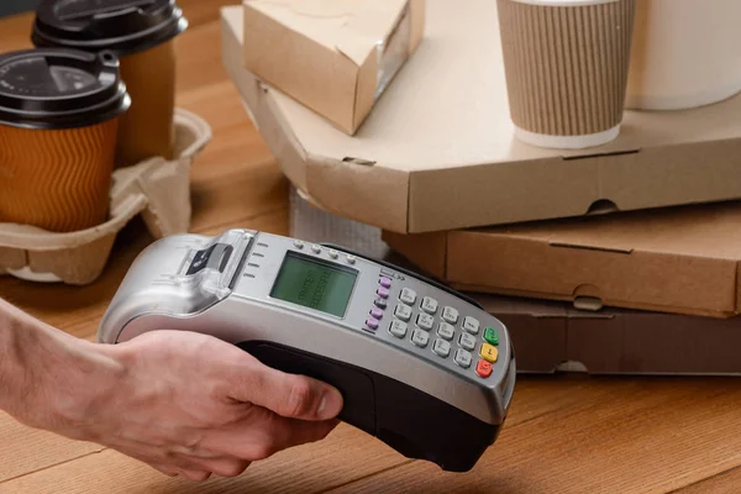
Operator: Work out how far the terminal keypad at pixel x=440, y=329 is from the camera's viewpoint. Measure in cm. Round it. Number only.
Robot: 83
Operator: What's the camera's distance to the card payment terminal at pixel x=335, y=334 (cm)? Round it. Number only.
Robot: 81
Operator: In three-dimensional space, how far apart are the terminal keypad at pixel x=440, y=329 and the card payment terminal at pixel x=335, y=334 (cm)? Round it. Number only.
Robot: 6
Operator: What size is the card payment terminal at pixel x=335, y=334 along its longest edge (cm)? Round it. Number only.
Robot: 19
